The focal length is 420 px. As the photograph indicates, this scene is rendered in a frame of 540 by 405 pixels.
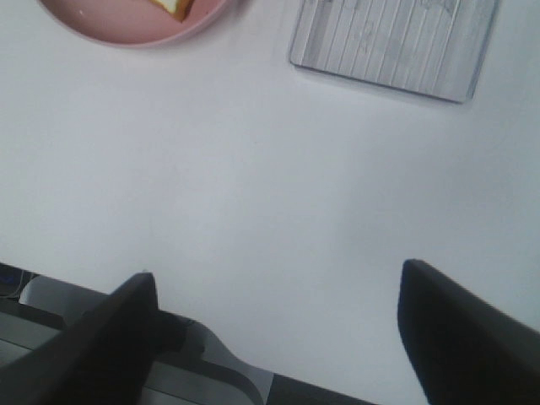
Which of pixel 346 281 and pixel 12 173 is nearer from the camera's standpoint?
pixel 346 281

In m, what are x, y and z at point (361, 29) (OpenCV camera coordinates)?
(0.072, -0.126, 0.338)

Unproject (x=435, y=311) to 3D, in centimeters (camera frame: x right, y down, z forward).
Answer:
(3.7, 2.8, 9.6)

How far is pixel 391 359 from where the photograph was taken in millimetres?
344

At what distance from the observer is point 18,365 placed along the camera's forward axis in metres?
0.074

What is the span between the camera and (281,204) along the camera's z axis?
1.154 feet

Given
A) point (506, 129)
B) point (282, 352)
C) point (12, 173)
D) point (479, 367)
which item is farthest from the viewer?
point (12, 173)

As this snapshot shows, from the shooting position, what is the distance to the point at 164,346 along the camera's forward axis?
36.4 centimetres

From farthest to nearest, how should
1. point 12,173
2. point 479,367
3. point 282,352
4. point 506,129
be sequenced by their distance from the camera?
point 12,173 > point 282,352 > point 506,129 > point 479,367

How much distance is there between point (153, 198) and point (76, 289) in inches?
4.59

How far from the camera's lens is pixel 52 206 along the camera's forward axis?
1.236 ft

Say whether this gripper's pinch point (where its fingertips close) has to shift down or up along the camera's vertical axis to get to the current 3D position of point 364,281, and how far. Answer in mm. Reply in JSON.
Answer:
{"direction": "down", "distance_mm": 45}

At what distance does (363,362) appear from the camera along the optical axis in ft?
1.137

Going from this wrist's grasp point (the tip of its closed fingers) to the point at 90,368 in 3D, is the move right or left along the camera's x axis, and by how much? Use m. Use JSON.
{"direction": "left", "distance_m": 0.034}

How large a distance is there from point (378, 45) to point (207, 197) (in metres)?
0.185

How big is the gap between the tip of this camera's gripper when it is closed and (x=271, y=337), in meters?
0.254

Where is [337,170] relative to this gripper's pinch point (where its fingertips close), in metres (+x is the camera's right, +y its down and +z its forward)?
(0.054, -0.046, 0.225)

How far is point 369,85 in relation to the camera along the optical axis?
340 mm

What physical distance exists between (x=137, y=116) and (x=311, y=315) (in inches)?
8.83

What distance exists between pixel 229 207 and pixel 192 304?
0.089 m

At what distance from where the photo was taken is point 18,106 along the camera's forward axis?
0.377m

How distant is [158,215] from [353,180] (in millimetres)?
169

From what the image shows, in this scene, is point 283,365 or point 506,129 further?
point 283,365

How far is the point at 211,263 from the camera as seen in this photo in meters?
0.361

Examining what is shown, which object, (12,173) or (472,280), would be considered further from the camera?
(12,173)

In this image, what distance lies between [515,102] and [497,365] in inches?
12.21

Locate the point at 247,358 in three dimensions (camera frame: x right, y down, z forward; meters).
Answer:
(-0.019, 0.145, 0.360)
